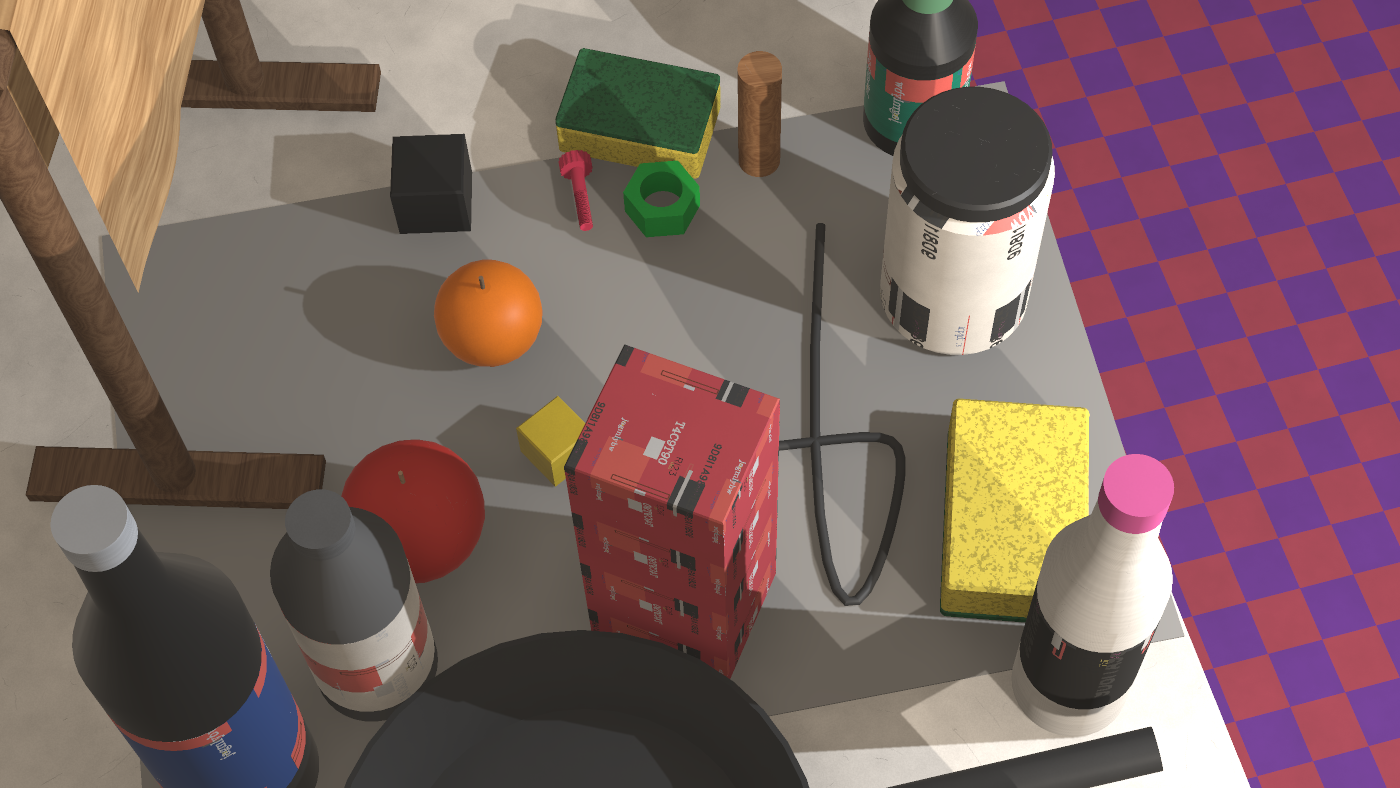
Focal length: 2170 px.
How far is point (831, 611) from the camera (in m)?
1.153
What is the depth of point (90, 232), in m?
1.280
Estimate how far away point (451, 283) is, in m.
1.197
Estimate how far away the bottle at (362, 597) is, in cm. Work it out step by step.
Real size ≈ 6.3 cm
Opposite edges: (292, 632), (411, 574)
Size in the image = √((411 − 292)² + (632 − 574)²) = 132 px
Distance = focal length × real size ÷ size in the image = 2170 × 6.3 ÷ 132 = 103.6 cm
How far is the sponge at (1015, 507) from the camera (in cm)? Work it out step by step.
Real size ≈ 11.7 cm
Opposite edges: (1010, 620), (1020, 403)
Size in the image = √((1020 − 1010)² + (620 − 403)²) = 217 px
Distance = focal length × real size ÷ size in the image = 2170 × 11.7 ÷ 217 = 117.0 cm
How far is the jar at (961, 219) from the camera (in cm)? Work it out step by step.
Real size ≈ 8.1 cm
Opposite edges: (888, 207), (1042, 233)
Size in the image = √((1042 − 888)² + (233 − 207)²) = 156 px
Distance = focal length × real size ÷ size in the image = 2170 × 8.1 ÷ 156 = 112.7 cm
